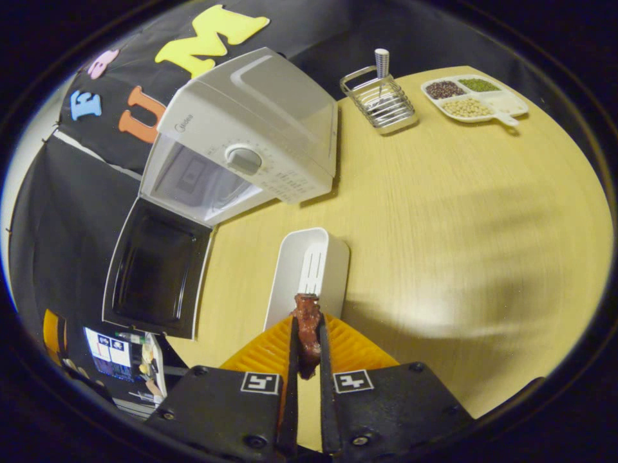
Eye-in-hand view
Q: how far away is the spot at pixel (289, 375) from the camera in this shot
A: 0.070 meters from the camera.
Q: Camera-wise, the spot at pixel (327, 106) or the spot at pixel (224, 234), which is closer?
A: The spot at pixel (327, 106) is closest.
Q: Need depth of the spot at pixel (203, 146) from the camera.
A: Maybe 0.198 meters.
